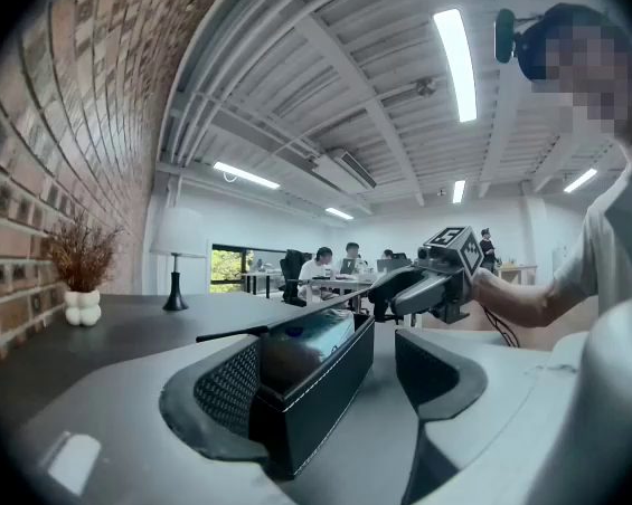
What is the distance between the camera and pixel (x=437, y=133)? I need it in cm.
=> 191.8cm
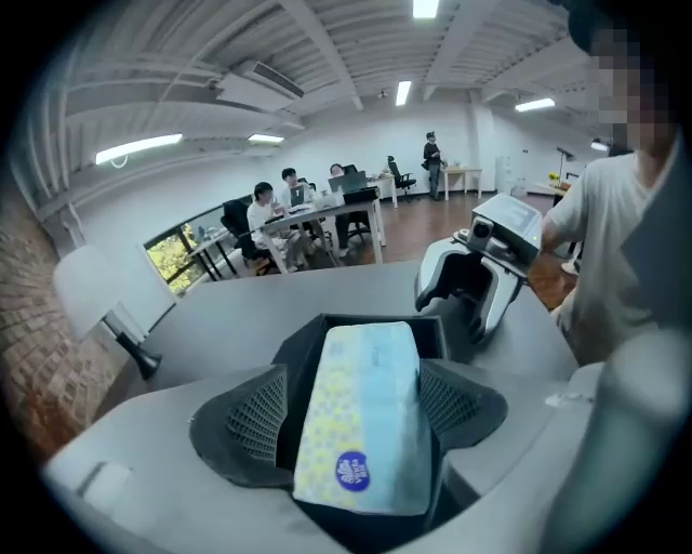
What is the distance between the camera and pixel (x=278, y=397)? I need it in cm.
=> 7.2cm
